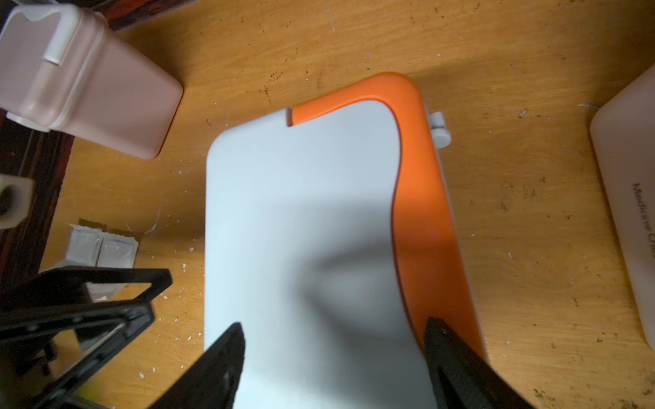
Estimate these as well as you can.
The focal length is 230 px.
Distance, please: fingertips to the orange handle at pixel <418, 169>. 0.079m.
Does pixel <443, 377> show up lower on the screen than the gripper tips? Yes.
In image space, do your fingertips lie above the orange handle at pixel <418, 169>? No.
